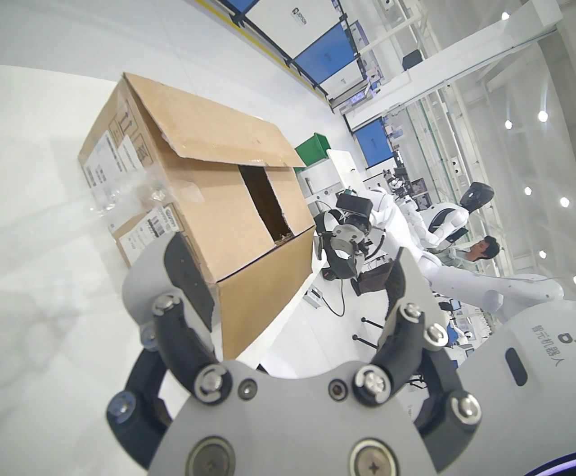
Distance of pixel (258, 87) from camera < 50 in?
Nope.
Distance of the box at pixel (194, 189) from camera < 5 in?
Nope.
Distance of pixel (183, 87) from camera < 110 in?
Yep.
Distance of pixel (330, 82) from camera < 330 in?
Yep.
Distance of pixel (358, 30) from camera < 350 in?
Yep.
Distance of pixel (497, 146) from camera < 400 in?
Yep.
